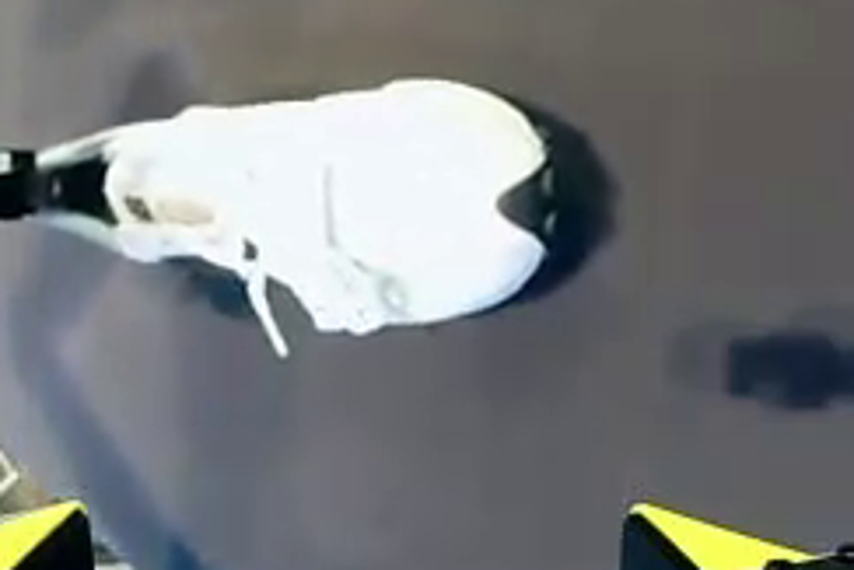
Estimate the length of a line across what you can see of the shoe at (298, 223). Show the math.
Actual span ~ 9.2 cm
Edges: (283, 103), (311, 321)
Span in pixels = sqrt((311 - 283)**2 + (321 - 103)**2) = 220 px
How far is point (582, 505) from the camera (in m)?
0.298
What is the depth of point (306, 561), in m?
0.436
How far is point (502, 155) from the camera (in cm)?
26.0
